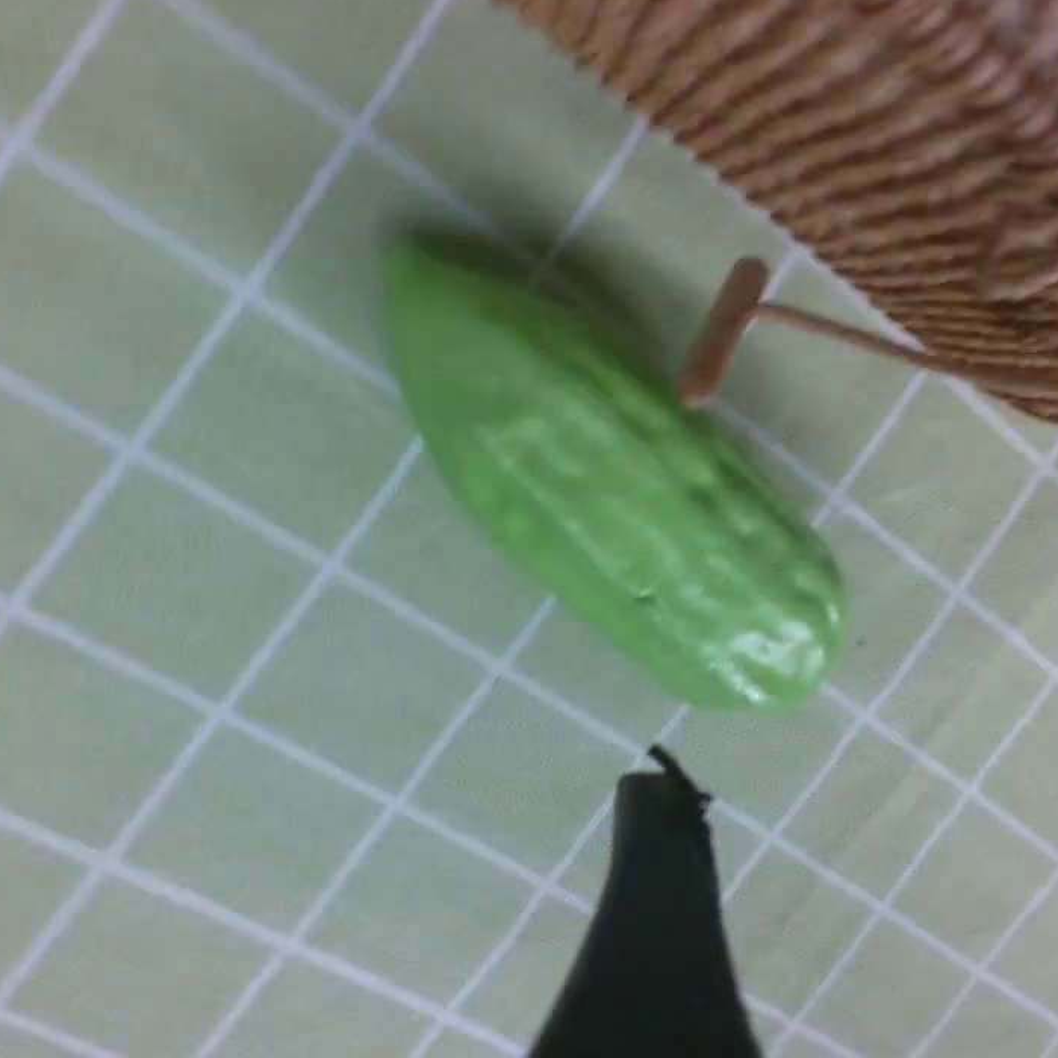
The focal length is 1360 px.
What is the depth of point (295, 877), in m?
0.292
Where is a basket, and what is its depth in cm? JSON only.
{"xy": [972, 121], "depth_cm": 18.2}
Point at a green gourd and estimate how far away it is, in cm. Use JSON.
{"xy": [595, 477], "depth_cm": 23.9}
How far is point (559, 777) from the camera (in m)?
0.310
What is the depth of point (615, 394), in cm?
24.2
